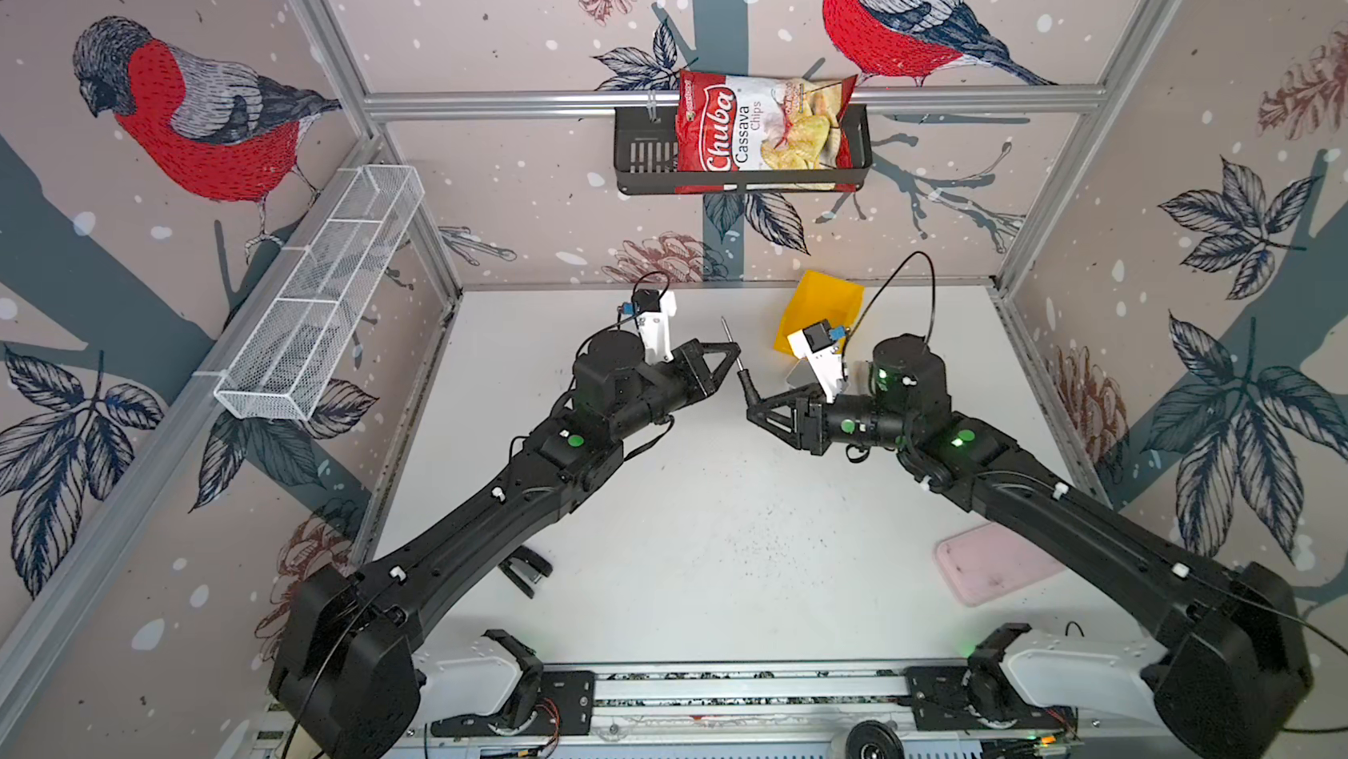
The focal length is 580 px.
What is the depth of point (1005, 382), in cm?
108.3
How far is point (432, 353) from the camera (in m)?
1.193
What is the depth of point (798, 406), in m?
0.662
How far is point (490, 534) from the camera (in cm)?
48.3
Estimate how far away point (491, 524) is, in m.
0.490
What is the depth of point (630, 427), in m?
0.623
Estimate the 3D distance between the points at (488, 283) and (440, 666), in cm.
87.7
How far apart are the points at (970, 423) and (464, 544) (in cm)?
49.8
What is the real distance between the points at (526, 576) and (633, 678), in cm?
20.7
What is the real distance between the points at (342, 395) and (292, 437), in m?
0.116
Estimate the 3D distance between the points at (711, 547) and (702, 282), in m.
0.586
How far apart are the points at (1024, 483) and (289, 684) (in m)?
0.610
